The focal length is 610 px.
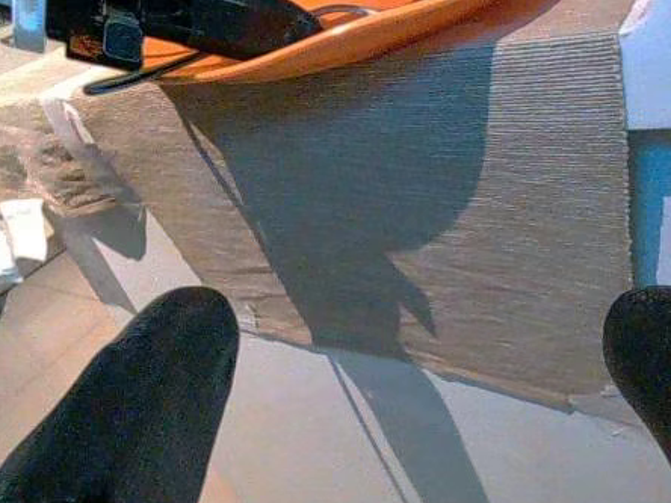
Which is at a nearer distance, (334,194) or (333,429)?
(334,194)

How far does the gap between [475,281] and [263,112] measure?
13.8cm

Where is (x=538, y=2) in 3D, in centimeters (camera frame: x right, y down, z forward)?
(8.0, -9.8, 23.8)

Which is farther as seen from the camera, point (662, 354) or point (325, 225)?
point (325, 225)

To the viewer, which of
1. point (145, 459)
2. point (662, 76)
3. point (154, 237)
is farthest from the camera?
point (154, 237)

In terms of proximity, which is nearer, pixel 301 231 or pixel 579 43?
pixel 579 43

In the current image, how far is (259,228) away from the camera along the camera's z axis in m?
0.395

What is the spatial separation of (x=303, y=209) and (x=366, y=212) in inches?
1.83

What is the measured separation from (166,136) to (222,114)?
0.206 feet

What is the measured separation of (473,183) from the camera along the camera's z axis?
0.883 ft

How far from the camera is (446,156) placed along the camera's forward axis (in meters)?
0.269

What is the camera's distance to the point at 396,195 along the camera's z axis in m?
0.302

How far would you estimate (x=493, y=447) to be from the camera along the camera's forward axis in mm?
407

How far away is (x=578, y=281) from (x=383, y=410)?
0.772ft

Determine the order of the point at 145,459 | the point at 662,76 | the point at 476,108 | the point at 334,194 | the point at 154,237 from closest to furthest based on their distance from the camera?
the point at 145,459 < the point at 662,76 < the point at 476,108 < the point at 334,194 < the point at 154,237

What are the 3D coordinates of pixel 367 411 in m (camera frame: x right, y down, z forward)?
(0.026, 0.126, 0.480)

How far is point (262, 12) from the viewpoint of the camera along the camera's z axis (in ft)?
0.881

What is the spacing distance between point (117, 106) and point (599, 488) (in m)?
0.382

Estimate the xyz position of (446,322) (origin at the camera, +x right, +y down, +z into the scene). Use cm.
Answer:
(6.4, 4.1, 34.6)

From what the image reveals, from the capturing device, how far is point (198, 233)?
0.447 meters

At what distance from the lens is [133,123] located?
39.5 cm

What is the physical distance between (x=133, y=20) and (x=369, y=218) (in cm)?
14.2

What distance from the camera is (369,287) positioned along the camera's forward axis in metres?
0.367
